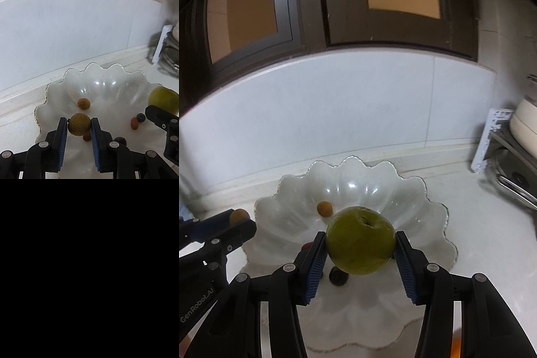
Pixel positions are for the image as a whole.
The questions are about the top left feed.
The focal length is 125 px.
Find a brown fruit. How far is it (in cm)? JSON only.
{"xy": [79, 124], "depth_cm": 10.9}
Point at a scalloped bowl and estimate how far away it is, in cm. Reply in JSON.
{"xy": [123, 77], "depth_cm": 29.4}
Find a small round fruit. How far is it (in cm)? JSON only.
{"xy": [83, 103], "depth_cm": 26.7}
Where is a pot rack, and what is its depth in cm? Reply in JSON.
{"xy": [159, 45], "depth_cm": 34.8}
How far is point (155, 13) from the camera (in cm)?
32.6
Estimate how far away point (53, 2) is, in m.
0.183
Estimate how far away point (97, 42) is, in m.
0.301
